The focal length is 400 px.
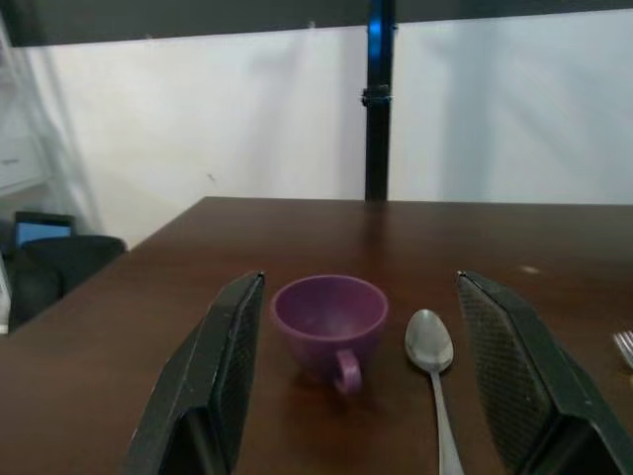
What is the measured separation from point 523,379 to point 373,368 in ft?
0.936

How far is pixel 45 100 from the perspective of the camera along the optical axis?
1.131 meters

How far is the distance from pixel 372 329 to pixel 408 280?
201 millimetres

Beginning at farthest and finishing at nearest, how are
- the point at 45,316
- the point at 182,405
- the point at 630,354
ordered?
the point at 45,316, the point at 630,354, the point at 182,405

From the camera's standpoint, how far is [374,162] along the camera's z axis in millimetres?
853

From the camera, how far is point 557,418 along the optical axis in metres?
0.065

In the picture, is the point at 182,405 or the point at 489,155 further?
the point at 489,155

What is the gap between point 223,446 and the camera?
2.76 inches

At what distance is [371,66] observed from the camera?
2.569 feet

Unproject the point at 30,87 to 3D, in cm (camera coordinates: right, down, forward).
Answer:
(-80.5, -40.0, 112.5)

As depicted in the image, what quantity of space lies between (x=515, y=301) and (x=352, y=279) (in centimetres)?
27.4

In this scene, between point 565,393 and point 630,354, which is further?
point 630,354

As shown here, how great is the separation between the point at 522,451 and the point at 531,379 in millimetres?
14

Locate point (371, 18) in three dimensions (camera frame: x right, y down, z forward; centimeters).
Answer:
(10.4, -40.1, 75.7)

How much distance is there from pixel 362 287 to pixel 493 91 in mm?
756

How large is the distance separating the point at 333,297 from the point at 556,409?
301 millimetres

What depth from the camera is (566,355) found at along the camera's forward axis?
7.3cm

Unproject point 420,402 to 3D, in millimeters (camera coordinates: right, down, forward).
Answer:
(81, 134, 310)

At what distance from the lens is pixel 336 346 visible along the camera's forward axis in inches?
11.35

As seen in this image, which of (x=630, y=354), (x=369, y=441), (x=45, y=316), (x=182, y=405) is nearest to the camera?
(x=182, y=405)

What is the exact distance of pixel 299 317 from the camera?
13.88 inches

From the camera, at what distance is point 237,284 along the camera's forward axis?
0.329 ft

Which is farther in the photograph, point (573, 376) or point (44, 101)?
point (44, 101)
